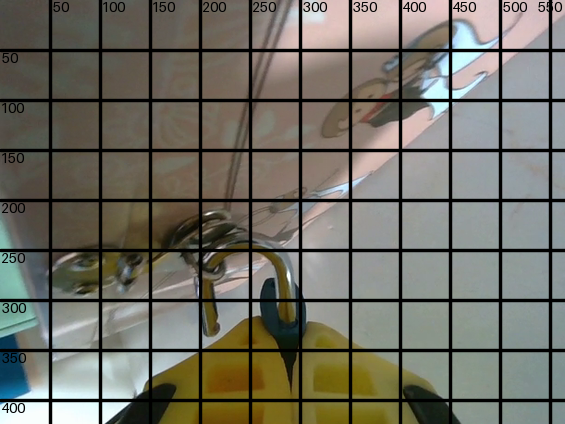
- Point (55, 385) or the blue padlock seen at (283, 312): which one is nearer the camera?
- the blue padlock seen at (283, 312)
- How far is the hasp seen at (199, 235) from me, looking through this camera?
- 0.077 m
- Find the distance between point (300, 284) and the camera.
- 0.148 m
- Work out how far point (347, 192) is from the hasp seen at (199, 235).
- 0.053 m
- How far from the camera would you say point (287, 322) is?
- 0.086 m
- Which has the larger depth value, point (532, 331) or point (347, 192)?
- point (347, 192)
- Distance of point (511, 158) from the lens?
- 0.075 m
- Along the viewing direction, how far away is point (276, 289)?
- 0.092 m
